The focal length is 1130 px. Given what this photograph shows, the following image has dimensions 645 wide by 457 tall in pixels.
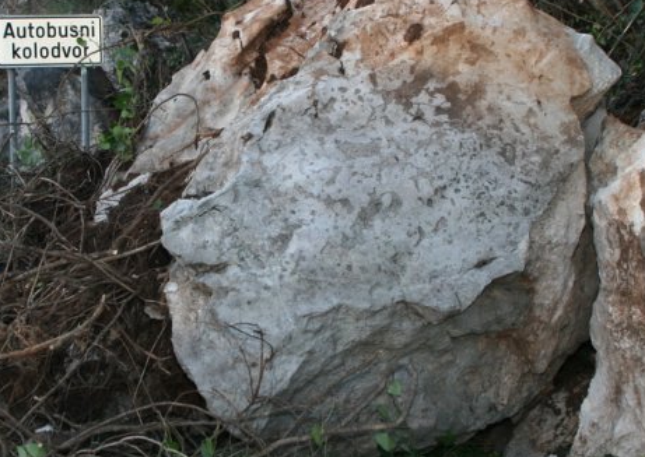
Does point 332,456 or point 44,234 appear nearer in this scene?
point 332,456

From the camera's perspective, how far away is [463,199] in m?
4.33

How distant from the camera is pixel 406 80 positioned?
456 centimetres

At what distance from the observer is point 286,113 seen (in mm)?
4516

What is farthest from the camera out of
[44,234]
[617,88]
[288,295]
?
[617,88]

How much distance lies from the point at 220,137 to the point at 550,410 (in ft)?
5.87

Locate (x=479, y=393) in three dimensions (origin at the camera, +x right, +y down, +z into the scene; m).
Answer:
(0.62, 0.65, 4.54)

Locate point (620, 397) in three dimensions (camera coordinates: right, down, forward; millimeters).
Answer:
(1101, 626, 4299)

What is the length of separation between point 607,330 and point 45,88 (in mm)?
12277

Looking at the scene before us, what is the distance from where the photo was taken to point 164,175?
537 cm

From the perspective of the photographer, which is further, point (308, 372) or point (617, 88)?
point (617, 88)

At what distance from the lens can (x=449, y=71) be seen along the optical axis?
4.57 m

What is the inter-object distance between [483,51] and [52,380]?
2.20m

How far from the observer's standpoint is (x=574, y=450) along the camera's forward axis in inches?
172

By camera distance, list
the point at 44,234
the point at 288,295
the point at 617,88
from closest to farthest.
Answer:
the point at 288,295 < the point at 44,234 < the point at 617,88

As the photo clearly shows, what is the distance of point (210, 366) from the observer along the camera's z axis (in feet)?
14.0

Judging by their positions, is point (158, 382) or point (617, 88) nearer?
point (158, 382)

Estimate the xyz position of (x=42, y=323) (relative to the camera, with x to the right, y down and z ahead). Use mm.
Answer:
(-1166, 398, 4642)

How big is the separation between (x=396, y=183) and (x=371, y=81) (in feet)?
1.59

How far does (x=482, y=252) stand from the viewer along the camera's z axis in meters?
4.28

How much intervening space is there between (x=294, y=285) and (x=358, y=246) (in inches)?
11.3

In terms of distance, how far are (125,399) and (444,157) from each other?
161 centimetres

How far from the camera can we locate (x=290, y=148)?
4432 millimetres
